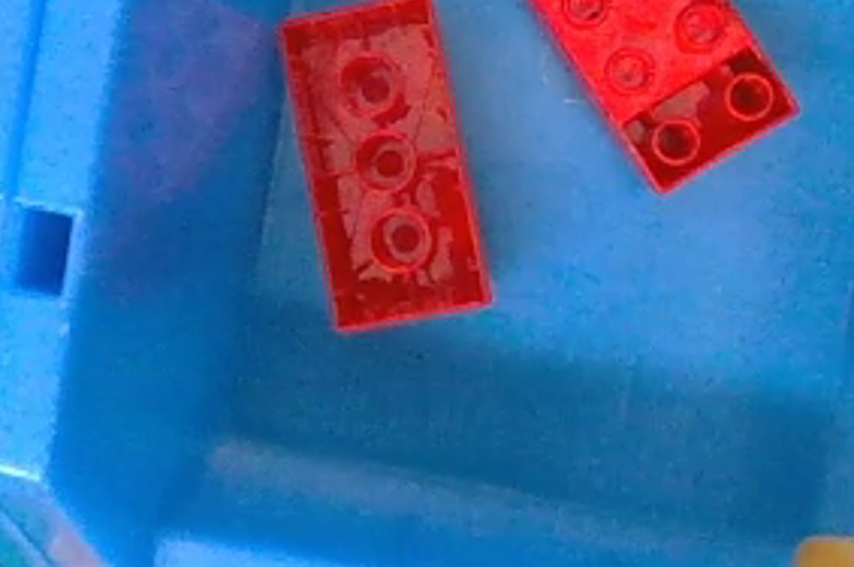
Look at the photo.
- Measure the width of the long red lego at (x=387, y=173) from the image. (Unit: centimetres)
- roughly 3.1 cm
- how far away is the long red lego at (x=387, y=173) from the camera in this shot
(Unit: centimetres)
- roughly 24.1 cm
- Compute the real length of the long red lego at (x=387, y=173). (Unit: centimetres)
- roughly 6.4 cm
